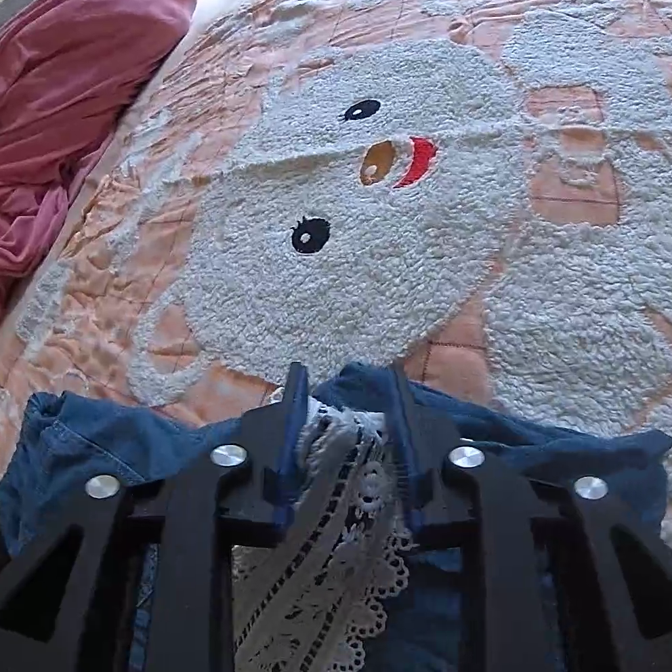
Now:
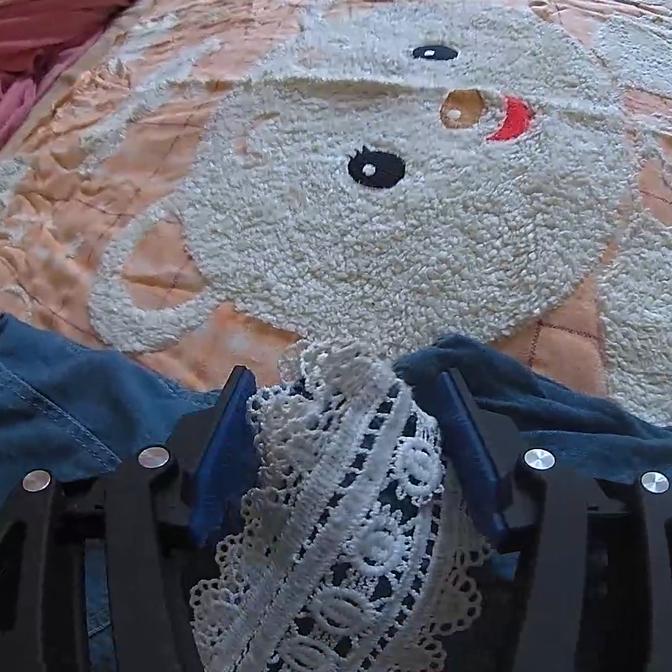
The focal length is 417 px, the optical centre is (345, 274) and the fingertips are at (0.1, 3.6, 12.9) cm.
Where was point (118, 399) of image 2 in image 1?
[142, 441]
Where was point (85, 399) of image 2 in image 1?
[121, 443]
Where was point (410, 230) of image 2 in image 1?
[330, 284]
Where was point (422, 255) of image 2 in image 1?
[339, 302]
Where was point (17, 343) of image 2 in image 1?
[75, 410]
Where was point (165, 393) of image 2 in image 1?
[175, 432]
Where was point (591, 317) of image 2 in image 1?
[476, 330]
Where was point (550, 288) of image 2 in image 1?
[436, 312]
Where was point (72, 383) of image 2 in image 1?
[112, 433]
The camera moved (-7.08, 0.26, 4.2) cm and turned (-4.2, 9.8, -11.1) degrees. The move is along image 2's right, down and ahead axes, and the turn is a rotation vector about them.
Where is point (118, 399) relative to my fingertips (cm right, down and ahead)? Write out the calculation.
Match in image 1: (142, 441)
Lens distortion: too large to triangulate
Depth ≈ 13.6 cm
Right of the camera ≈ -8.6 cm
Down from the camera ≈ 4.7 cm
Offset = (right, down, depth) − fingertips = (-8.6, 4.7, 13.6) − (0.1, 3.6, 12.9) = (-8.7, 1.1, 0.7) cm
Would closing now pinch that exact spot? no
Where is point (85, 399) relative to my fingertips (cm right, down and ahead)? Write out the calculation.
Match in image 1: (121, 443)
Lens distortion: too large to triangulate
Depth ≈ 13.6 cm
Right of the camera ≈ -10.3 cm
Down from the camera ≈ 5.0 cm
Offset = (right, down, depth) − fingertips = (-10.3, 5.0, 13.6) − (0.1, 3.6, 12.9) = (-10.4, 1.4, 0.7) cm
Would closing now pinch that exact spot? no
